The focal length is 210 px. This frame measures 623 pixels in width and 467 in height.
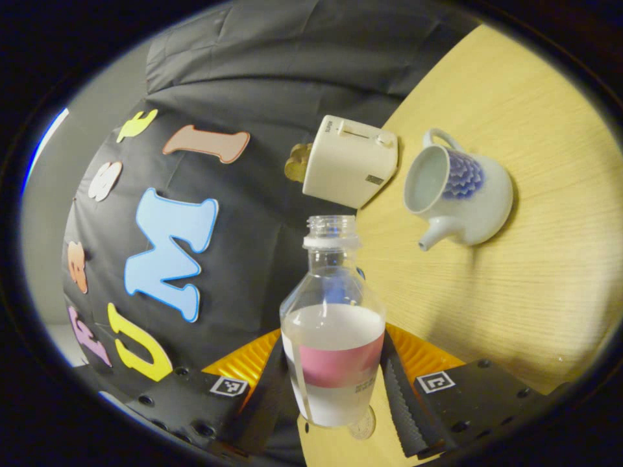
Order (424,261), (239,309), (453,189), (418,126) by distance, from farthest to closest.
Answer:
(239,309)
(418,126)
(424,261)
(453,189)

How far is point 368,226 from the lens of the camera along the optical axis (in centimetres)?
46.3

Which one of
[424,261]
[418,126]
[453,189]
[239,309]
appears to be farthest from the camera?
[239,309]

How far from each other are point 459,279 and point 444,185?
0.11 metres

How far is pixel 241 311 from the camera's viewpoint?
0.51m

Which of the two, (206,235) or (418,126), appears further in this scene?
(206,235)

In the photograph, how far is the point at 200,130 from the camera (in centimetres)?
59.3

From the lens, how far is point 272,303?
0.52 m

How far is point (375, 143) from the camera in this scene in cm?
33.8

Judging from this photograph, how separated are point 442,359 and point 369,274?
1.032 feet

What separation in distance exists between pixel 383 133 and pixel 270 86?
1.818 ft

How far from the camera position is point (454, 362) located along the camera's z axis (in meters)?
0.07

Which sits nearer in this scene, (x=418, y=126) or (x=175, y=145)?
(x=418, y=126)

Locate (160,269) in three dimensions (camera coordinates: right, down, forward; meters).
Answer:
(-0.457, 0.118, 0.496)

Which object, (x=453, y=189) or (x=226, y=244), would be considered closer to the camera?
(x=453, y=189)

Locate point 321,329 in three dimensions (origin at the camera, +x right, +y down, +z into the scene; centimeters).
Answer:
(0.4, 5.5, 9.4)

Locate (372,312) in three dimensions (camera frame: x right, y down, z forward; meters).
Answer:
(0.032, 0.049, 0.101)

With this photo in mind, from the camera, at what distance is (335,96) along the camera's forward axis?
0.51 metres

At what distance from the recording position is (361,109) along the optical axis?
0.52 meters

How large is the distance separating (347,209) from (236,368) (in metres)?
0.55

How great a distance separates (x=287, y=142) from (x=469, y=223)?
2.054 feet

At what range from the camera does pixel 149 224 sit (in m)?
0.52

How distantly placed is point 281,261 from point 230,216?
200 millimetres
